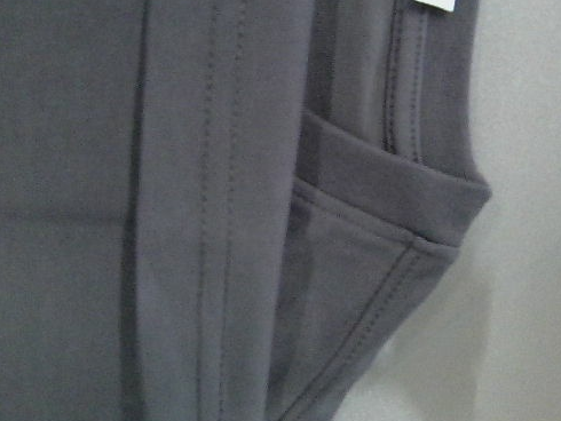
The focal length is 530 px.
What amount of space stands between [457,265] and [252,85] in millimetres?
78

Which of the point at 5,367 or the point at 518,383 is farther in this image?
the point at 518,383

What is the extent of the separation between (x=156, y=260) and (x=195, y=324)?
19 millimetres

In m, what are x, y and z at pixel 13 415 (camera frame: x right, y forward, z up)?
(-0.067, 0.139, -0.052)

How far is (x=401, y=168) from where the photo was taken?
0.462 feet

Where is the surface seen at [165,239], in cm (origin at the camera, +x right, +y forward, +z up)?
(-2.8, 13.3, -0.7)

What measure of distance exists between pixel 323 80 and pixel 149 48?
4.3 cm

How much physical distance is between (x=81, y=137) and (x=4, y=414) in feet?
0.238

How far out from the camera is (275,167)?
13.1 centimetres

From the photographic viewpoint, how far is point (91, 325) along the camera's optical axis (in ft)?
0.452

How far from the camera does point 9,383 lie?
0.450 feet

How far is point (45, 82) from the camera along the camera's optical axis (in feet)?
0.414

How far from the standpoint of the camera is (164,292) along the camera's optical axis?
0.135 meters

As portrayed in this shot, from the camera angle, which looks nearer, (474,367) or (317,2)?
(317,2)

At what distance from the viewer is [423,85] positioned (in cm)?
13.9

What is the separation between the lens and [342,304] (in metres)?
0.146

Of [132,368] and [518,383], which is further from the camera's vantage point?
[518,383]

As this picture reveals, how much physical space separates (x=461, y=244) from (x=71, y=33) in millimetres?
115

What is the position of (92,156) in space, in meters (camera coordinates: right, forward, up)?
(-0.046, 0.130, 0.013)

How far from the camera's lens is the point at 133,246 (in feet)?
0.445

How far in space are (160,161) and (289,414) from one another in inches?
3.08
